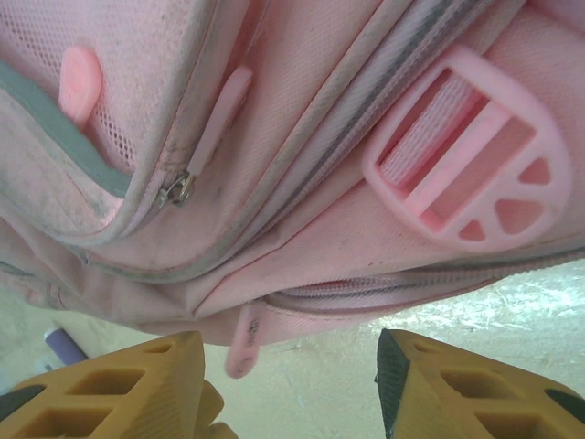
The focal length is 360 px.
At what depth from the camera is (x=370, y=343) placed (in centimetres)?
14.9

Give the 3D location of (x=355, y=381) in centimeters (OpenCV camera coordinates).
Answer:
(2.8, 7.4, 16.1)

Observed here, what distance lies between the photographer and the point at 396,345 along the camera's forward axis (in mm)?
81

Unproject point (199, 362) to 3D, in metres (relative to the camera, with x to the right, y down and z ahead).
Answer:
(-0.024, 0.037, 0.090)

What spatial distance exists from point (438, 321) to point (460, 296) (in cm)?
1.4

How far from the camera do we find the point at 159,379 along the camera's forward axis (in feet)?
0.219

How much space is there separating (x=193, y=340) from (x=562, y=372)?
11.4cm

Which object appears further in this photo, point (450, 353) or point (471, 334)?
point (471, 334)

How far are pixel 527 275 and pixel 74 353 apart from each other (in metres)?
0.373

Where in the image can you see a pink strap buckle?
(466,165)

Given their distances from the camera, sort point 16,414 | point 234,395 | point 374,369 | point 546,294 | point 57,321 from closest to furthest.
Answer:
point 16,414, point 546,294, point 374,369, point 234,395, point 57,321

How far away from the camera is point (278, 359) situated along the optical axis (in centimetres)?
18.4

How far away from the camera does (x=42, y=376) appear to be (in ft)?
0.223

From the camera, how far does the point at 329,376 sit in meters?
0.168

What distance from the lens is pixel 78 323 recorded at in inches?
12.34

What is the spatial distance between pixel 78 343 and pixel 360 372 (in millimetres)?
292

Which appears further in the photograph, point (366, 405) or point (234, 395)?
point (234, 395)

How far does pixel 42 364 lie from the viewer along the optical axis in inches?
16.34
